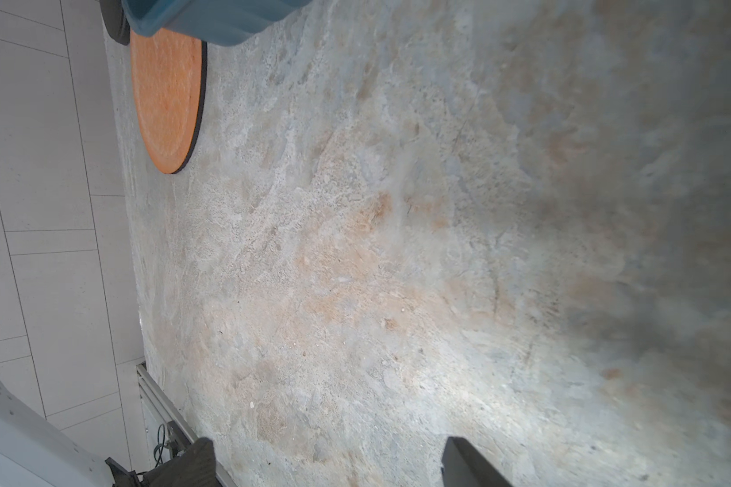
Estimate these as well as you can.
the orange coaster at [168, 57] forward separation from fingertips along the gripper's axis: 0.321 metres
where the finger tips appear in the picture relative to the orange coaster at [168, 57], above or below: below
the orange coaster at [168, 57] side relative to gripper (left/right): left
